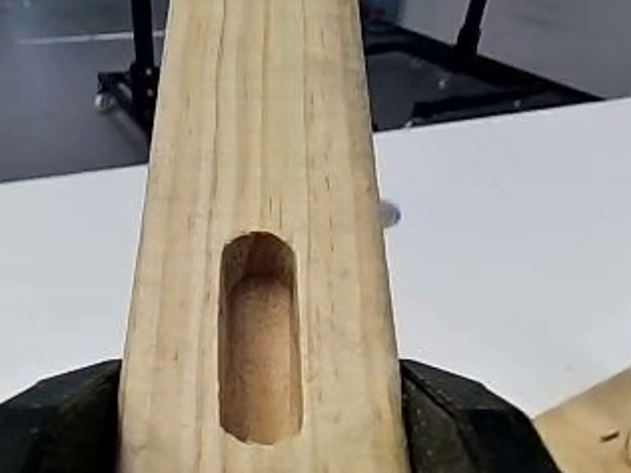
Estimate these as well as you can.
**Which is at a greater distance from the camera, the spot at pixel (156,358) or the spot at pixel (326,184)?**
That's the spot at pixel (326,184).

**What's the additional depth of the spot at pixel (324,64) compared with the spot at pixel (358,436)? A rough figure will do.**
It's 0.05 m deeper.

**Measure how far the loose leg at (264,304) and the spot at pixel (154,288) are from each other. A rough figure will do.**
0.02 m

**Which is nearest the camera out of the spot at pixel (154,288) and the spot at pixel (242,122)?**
Closer: the spot at pixel (154,288)

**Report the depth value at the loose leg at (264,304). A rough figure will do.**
Maybe 0.10 m.

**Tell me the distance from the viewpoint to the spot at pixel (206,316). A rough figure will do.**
0.09 m.

